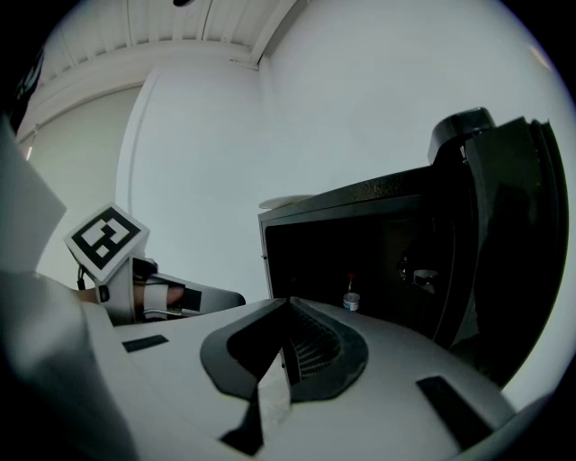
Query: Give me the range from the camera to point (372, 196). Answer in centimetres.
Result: 11.0
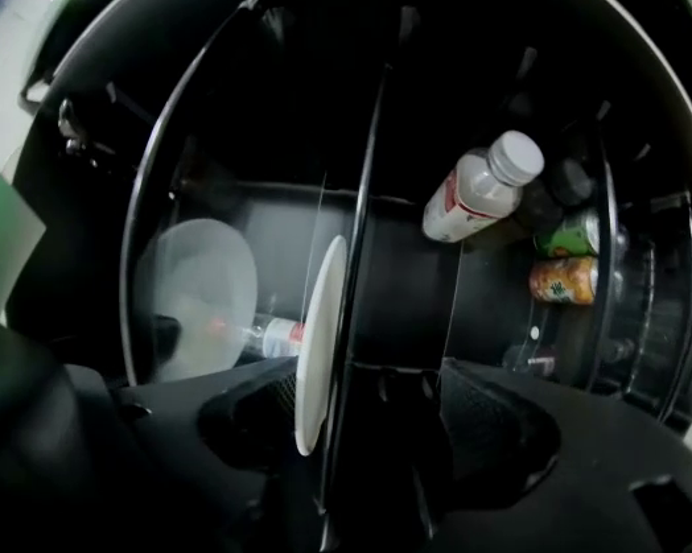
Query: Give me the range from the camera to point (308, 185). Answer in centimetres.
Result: 30.2
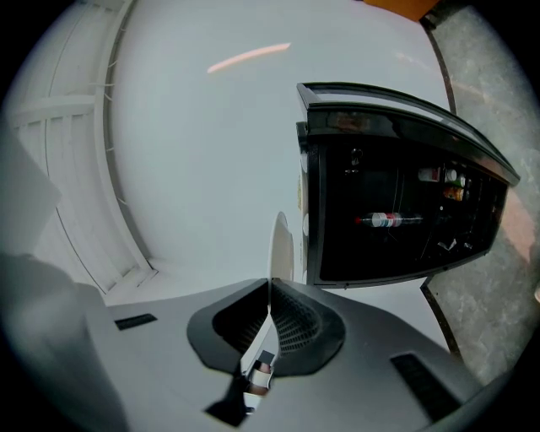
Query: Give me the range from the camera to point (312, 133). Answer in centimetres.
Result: 15.4
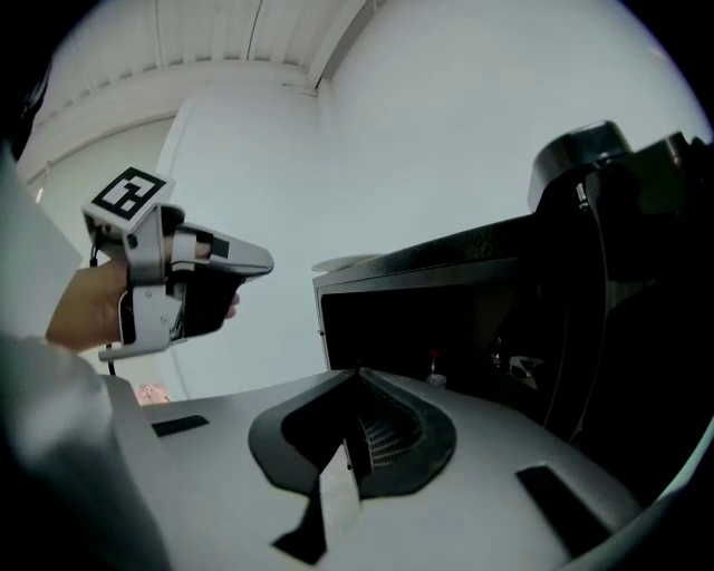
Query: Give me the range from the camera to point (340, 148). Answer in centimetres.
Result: 79.8
